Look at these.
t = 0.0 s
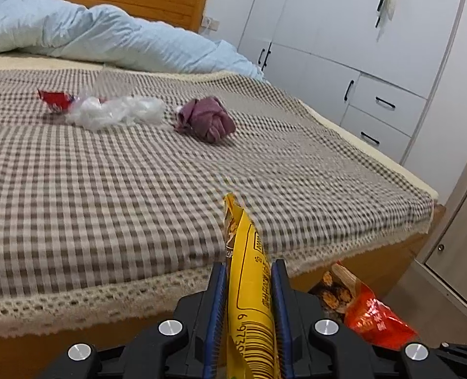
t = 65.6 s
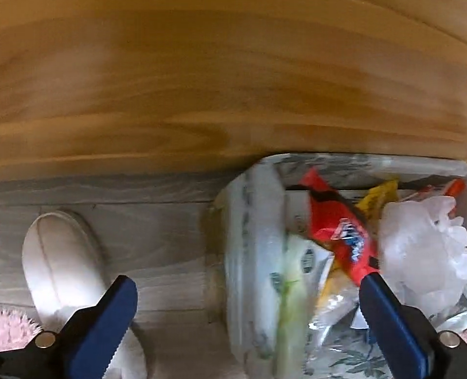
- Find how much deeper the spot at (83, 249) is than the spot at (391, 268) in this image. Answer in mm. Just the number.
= 101
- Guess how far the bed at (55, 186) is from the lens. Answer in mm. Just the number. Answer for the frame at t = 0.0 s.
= 262
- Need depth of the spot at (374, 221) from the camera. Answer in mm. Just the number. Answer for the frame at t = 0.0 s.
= 452
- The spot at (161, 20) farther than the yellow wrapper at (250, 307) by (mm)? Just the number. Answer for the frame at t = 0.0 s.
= 1751
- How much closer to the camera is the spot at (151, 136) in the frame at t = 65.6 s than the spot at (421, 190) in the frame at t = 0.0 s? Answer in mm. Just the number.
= 490
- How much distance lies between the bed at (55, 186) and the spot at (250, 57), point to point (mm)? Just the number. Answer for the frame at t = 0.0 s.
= 2231
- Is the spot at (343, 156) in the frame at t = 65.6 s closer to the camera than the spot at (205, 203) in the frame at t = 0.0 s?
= Yep.
